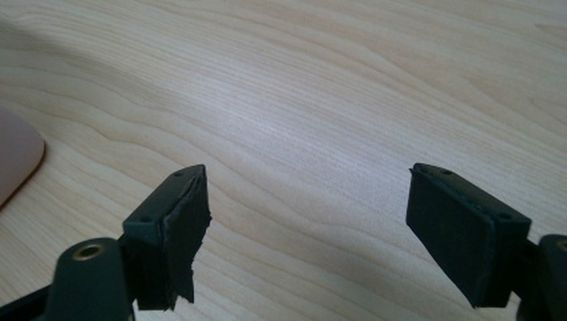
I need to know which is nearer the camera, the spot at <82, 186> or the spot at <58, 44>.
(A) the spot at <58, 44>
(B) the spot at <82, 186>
(B) the spot at <82, 186>
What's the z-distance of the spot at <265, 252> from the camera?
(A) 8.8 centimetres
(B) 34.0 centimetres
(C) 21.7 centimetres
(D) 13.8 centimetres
(D) 13.8 centimetres
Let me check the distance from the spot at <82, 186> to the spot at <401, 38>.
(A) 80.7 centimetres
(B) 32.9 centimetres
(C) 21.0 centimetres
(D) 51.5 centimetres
(C) 21.0 centimetres
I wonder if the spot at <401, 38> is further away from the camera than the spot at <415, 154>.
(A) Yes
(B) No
(A) Yes
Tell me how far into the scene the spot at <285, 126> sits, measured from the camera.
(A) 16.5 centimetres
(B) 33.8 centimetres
(A) 16.5 centimetres
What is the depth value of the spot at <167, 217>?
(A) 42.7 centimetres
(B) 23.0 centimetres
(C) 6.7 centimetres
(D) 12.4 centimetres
(C) 6.7 centimetres
